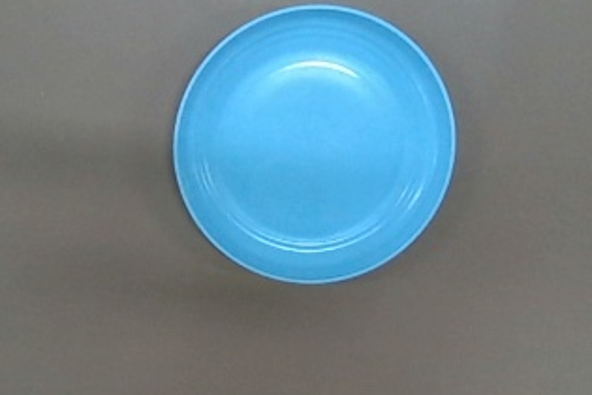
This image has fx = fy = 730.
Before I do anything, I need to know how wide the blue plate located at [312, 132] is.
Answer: 19.6 cm
